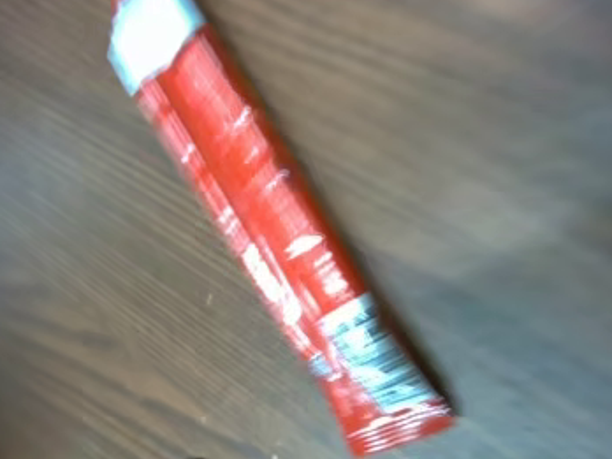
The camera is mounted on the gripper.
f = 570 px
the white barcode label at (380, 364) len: 0.032 m
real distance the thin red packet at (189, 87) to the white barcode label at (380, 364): 0.093 m
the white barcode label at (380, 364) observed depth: 0.151 m
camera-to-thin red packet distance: 0.160 m
